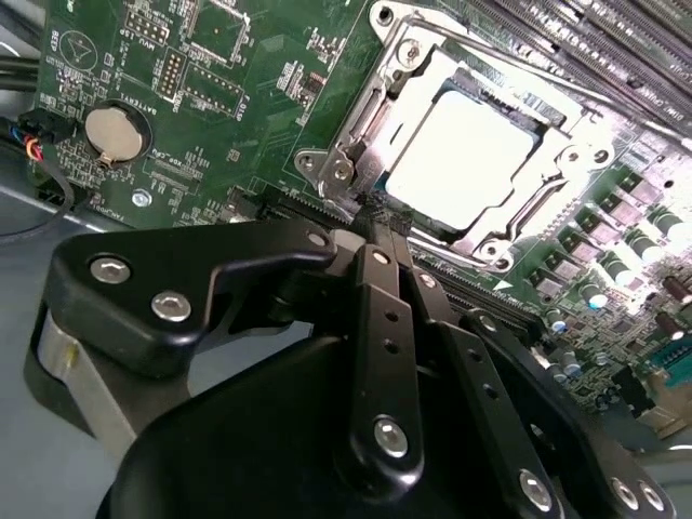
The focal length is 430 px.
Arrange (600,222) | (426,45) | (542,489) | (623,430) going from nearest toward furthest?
(542,489)
(426,45)
(600,222)
(623,430)

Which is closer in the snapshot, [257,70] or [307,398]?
[307,398]

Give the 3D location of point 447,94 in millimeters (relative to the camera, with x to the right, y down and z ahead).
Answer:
(34, -53, 139)

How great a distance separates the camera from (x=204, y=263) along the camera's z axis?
8.5 cm

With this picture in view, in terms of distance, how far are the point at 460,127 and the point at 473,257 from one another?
0.192 feet

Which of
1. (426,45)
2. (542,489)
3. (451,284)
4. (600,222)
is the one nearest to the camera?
(542,489)

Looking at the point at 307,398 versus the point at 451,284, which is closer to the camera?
the point at 307,398

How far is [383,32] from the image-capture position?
0.136 m

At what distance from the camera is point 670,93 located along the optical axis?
0.470 feet

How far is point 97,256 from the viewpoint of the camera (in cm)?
7.4

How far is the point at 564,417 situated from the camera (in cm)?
9.1

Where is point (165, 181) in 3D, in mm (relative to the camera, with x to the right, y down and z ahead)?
(-70, -30, 169)

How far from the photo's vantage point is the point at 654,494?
80 millimetres

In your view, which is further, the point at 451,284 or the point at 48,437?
the point at 48,437

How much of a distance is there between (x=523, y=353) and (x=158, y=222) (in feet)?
0.484

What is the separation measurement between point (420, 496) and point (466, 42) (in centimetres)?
13.0

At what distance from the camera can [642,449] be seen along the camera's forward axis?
20.7 centimetres

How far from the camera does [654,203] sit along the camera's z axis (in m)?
0.167

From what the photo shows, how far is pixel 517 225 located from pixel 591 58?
0.062 meters

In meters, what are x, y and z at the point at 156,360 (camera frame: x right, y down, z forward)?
(-0.030, 0.016, 0.068)

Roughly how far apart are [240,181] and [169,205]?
0.108 feet

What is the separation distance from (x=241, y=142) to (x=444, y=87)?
7.5cm

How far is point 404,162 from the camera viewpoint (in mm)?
154
